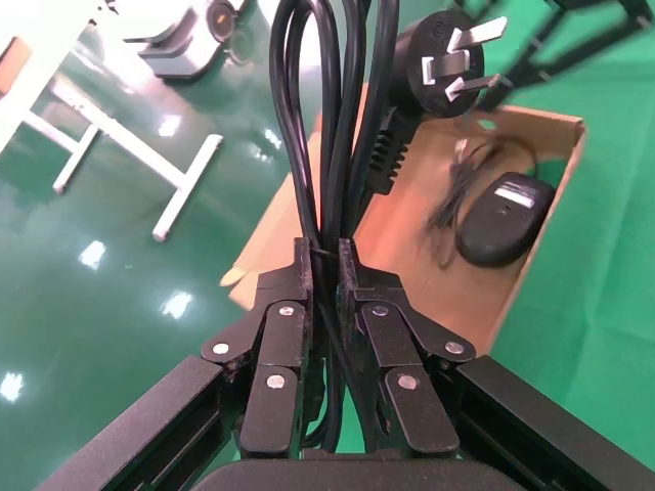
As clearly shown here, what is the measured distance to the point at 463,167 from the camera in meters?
0.47

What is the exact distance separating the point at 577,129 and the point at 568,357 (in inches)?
7.61

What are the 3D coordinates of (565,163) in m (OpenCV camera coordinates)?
(0.222, -0.077, 0.432)

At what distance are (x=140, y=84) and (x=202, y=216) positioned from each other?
3.737ft

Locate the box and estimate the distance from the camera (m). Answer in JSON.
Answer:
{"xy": [476, 296], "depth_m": 0.412}

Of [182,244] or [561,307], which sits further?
[182,244]

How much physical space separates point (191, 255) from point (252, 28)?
1241 mm

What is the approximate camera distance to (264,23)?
2.19 meters

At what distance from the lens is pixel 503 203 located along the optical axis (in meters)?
0.42

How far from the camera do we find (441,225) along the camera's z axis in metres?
0.46

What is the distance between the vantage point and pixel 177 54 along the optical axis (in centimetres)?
212.8

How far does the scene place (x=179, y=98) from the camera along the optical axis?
2.23m

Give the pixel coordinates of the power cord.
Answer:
(325, 123)

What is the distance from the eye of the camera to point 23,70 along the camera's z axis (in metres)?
1.29

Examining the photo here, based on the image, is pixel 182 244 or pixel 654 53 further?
pixel 182 244

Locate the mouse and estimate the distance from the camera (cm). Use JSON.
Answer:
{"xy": [503, 204], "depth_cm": 41.7}

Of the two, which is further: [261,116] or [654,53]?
[261,116]

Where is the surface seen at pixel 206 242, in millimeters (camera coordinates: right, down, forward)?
(-484, -10, 1742)

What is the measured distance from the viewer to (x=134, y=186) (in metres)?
2.02

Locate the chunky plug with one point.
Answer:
[438,63]

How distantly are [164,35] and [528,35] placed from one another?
193.5 cm
